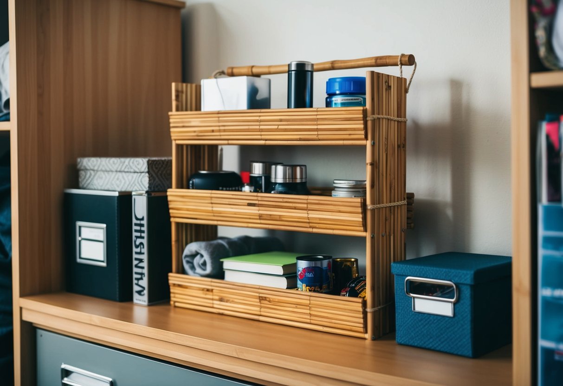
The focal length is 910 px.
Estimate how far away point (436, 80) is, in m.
1.608
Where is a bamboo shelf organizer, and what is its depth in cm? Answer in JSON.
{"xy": [294, 208], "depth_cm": 152.5}
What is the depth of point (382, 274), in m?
1.491
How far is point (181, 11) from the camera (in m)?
2.018
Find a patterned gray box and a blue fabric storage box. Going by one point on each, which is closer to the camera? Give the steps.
Patterned gray box: pixel (124, 174), depth ≈ 173.4 cm
Blue fabric storage box: pixel (454, 303), depth ≈ 138.1 cm
Depths: 138.1 < 173.4
Answer: blue fabric storage box
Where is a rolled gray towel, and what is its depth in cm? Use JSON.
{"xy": [221, 249], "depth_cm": 167.0}
